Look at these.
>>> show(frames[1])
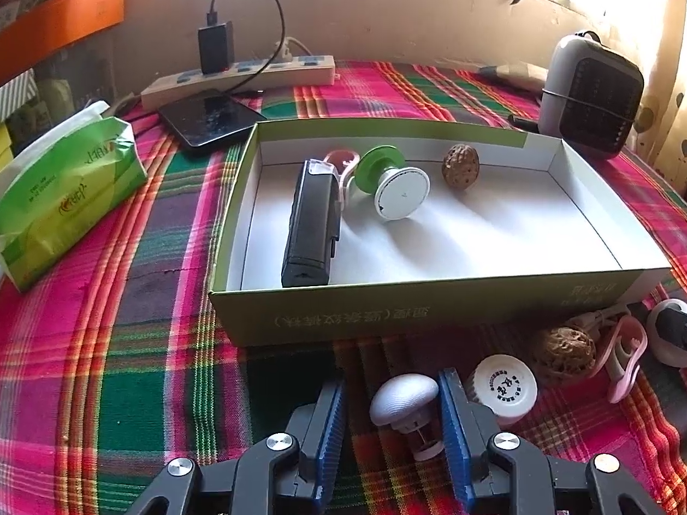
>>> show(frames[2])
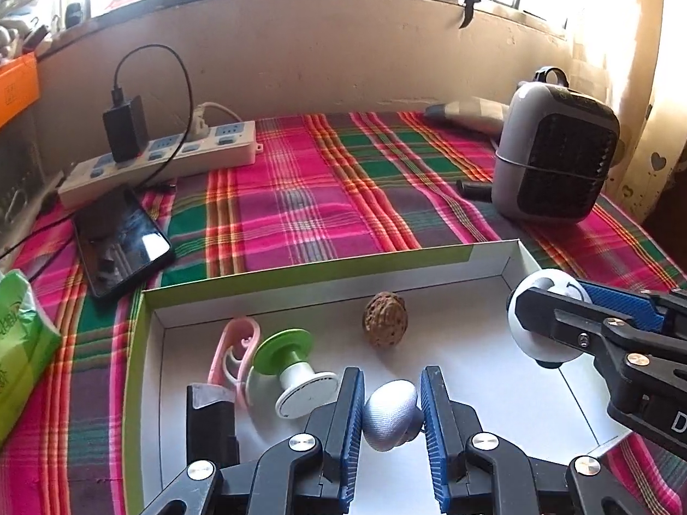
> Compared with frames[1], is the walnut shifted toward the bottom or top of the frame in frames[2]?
bottom
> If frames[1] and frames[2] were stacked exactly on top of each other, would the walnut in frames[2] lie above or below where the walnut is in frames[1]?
below
